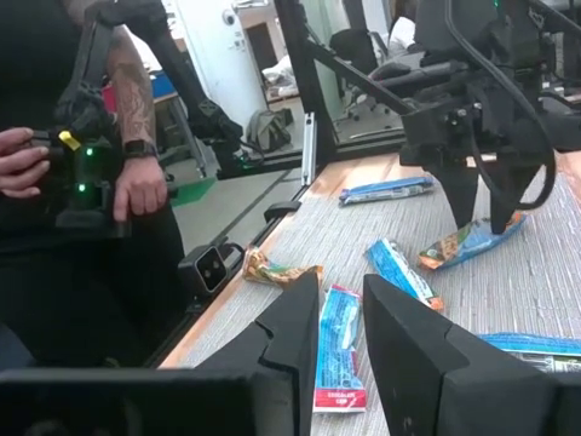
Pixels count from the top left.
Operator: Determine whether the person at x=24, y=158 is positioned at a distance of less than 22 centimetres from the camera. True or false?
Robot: False.
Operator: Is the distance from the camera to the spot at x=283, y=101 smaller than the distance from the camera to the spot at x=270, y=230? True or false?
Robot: False.
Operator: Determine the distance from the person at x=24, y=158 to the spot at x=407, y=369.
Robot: 59.3 centimetres.
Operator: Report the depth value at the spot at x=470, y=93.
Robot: 33.1 centimetres.
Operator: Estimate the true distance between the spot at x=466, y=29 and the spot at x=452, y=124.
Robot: 7.5 centimetres.
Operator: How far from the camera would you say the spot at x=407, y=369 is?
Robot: 7.1 centimetres.
